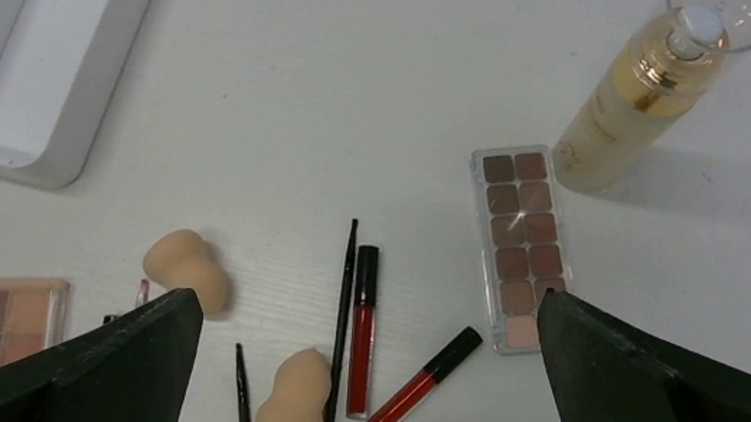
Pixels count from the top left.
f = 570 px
1. In a left-right flipped copy of this picture, which side would the nude palette @ (525, 267) be on relative to the brown palette @ (6, 317), right or left?
Left
2. From the wrist camera's view, if the gripper slides right, is it moving toward or away from the brown palette @ (6, 317)?
Away from
